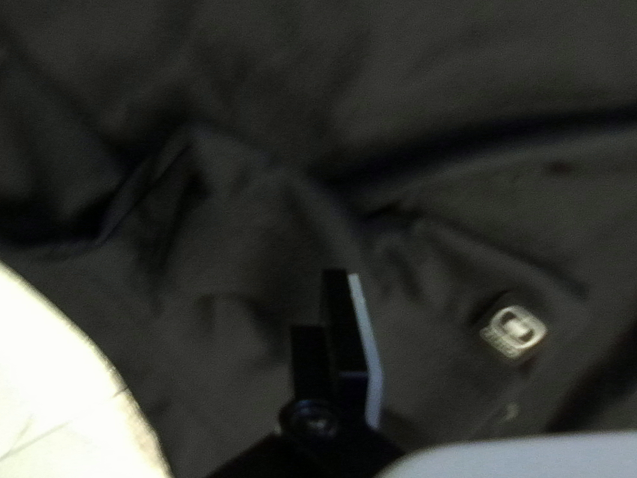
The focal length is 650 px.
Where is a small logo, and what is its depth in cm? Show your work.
Location: (514, 329)
Endpoints: (491, 314), (533, 346)
Span in the image = sqrt((533 - 491)**2 + (346 - 314)**2) = 53 px
True span ~ 2.0 cm
Distance from the camera = focal length * true span / span in the image = 650 * 2.0 / 53 = 24.5 cm
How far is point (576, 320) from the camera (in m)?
0.24
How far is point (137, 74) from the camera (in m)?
0.19
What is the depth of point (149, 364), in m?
0.23
